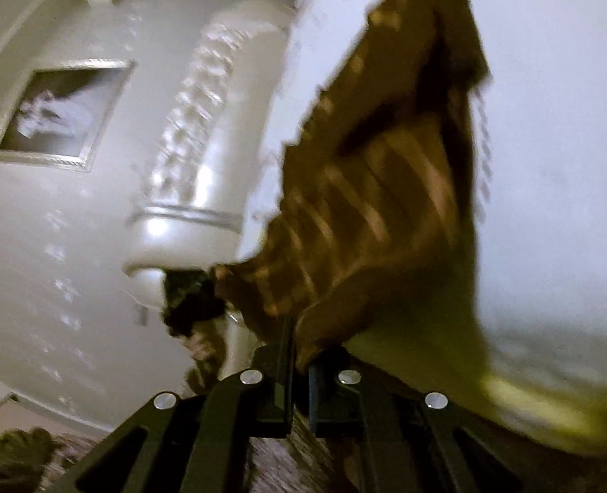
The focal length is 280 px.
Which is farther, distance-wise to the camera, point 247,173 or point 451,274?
point 247,173

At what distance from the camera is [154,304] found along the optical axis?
1.078 meters

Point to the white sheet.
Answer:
(572,215)

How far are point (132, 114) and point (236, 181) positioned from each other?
92.3cm

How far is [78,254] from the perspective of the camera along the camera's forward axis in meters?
1.177

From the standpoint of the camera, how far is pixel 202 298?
0.412 m

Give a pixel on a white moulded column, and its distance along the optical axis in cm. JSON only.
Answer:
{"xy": [194, 188], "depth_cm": 113.4}

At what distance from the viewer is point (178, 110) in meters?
1.229

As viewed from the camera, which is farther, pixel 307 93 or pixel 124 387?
pixel 124 387

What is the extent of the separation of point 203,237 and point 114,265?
0.637m

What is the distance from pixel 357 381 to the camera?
0.258 ft

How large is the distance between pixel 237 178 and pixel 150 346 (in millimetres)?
997

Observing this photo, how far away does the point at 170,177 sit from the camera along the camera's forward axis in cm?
114.9

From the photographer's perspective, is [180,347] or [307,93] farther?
[180,347]

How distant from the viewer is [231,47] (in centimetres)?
127.5

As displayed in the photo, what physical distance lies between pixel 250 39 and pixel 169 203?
1.082 meters

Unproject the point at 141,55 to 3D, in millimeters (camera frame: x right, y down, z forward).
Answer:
(-1116, -1342, 1325)

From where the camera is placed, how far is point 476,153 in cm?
11.9

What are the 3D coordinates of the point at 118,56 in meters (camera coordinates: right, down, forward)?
(-1.312, -1.370, 1.271)
